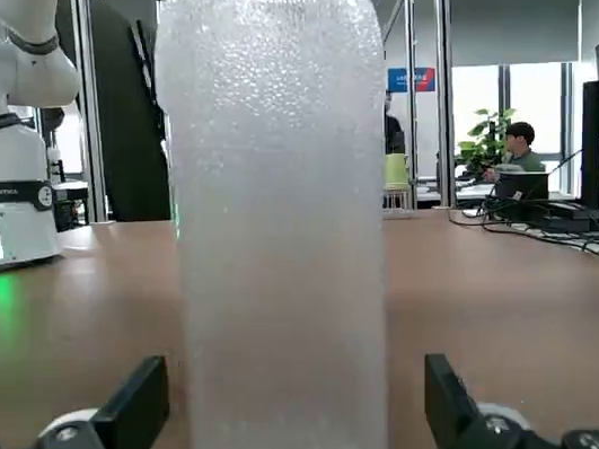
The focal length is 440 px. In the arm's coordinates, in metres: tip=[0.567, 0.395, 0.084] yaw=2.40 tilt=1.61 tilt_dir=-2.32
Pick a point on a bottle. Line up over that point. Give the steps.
Bottle: pixel (280, 205)
Spot straight below the gripper: below the image
Offset right in the image ≈ 0.000 m
Offset up in the image ≈ -0.043 m, after correcting for the viewing angle (in raw pixels, the point is above the landing spot)
Image right, in the arm's axes = (cos(yaw), sin(yaw)) = (cos(2.40), sin(2.40)) = (-0.737, 0.675)
Image up, in the arm's axes = (-sin(yaw), cos(yaw)) = (-0.675, -0.737)
Move = offset right × image right + offset up × image up = 0.000 × (-0.737, 0.675) + (-0.043) × (-0.675, -0.737) = (0.029, 0.032) m
Goal = tip + move = (0.567, 0.395) + (0.029, 0.032) = (0.596, 0.427) m
Distance to move = √(0.029² + 0.032²) = 0.043 m
Lined up before the move (within 0.02 m)? 0.043 ≥ 0.02, so no
